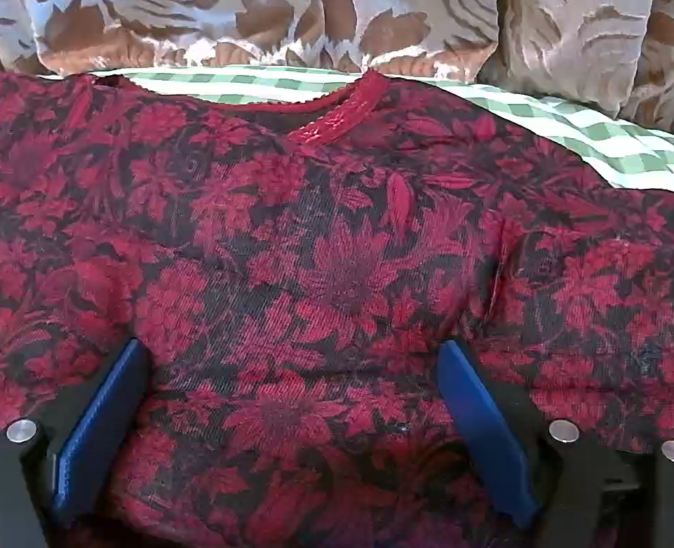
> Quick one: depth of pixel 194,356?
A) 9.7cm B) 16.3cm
A
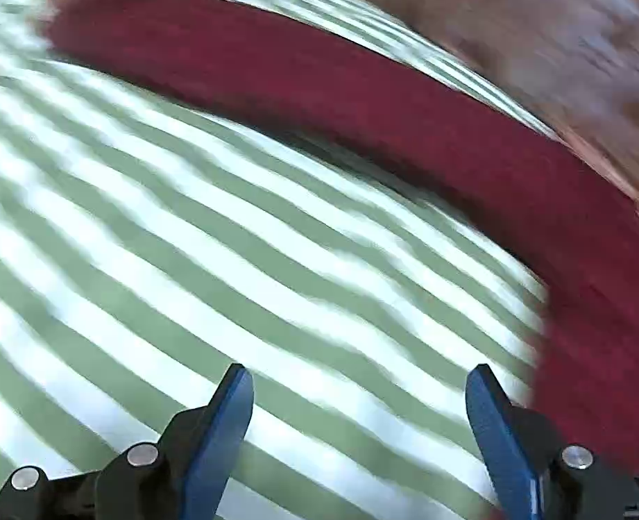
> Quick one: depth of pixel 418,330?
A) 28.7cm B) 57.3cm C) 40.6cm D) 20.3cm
D
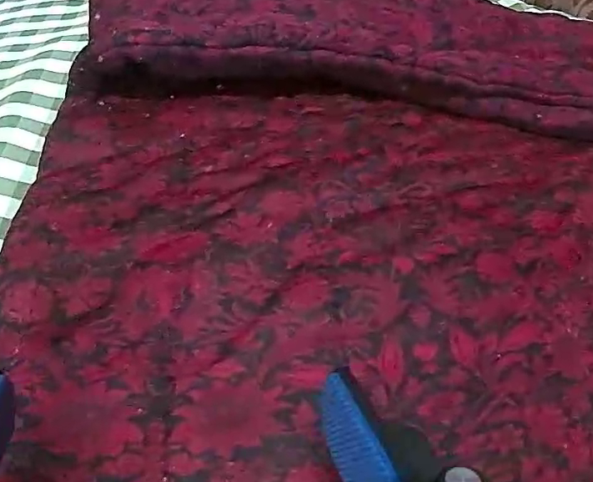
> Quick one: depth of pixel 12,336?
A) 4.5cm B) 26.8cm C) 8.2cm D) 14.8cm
D
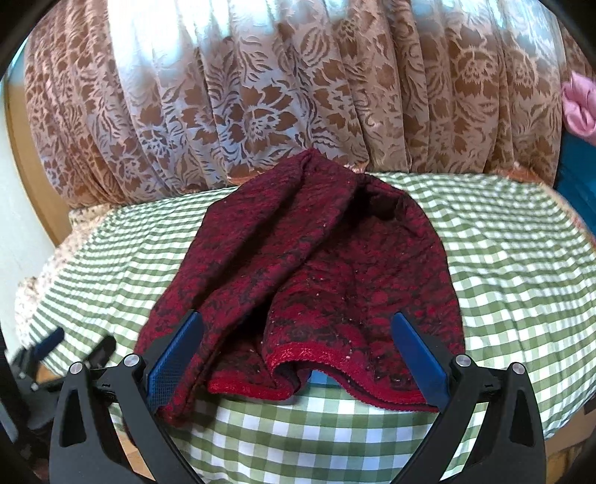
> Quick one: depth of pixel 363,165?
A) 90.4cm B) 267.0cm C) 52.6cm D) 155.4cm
C
